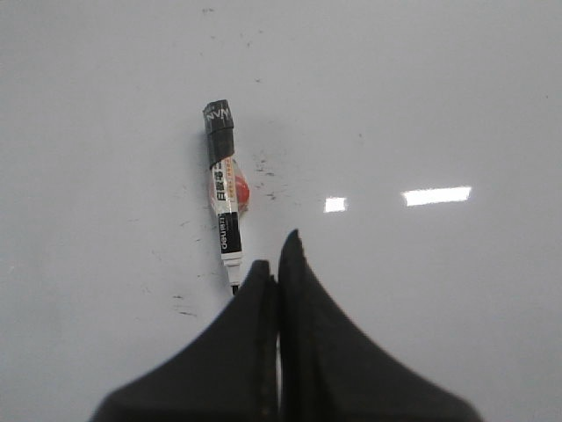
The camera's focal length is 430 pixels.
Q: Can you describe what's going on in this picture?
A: A black-and-white marker lies on a plain pale surface with a small reddish round object beside it. Dark, blurry gripper fingers rise from the bottom edge, and two bright white patches show on the surface to the right.
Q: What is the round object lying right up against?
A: The marker
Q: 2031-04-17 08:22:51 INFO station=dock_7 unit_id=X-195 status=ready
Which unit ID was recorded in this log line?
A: The recorded unit ID is X-195.
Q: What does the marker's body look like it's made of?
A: Plastic
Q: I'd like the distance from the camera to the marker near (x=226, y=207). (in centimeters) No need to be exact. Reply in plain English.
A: That's 30 centimeters.
